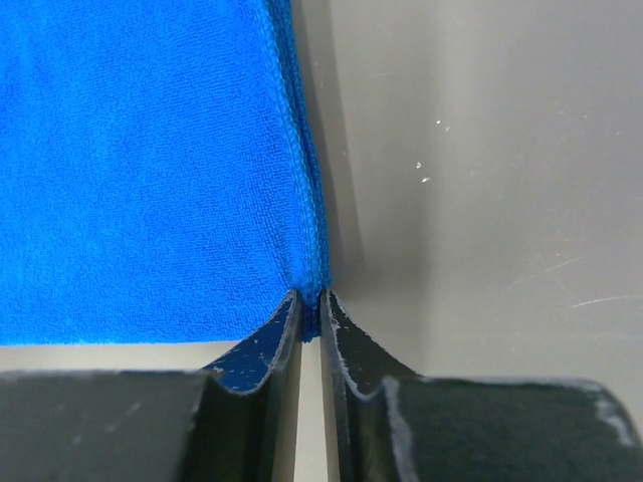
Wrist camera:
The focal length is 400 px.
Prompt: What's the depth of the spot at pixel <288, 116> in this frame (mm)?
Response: 141 mm.

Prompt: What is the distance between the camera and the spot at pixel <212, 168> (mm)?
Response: 159 mm.

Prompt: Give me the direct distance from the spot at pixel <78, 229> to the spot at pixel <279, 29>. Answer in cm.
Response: 12.9 cm.

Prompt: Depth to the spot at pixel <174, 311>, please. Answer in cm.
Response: 17.1 cm.

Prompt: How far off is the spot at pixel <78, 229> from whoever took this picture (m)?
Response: 0.184 m.

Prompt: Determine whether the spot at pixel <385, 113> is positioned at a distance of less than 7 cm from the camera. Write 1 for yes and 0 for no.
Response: 0

